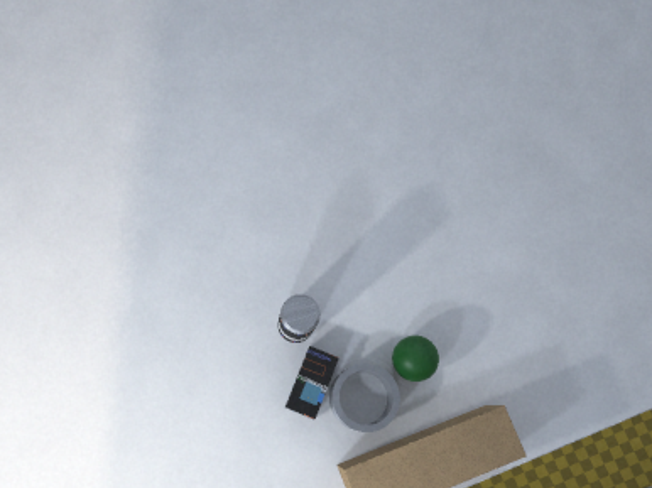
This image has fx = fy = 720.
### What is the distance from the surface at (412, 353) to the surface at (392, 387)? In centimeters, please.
5.6 centimeters

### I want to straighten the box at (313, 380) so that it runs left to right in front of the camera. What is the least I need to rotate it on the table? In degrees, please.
69°

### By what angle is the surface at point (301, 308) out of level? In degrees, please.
1°

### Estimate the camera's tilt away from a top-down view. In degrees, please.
14°

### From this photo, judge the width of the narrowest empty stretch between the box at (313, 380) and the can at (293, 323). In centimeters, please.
1.2 centimeters

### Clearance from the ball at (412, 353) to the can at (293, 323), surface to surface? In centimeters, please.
11.9 centimeters

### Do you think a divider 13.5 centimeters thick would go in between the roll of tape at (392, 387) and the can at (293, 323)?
nope

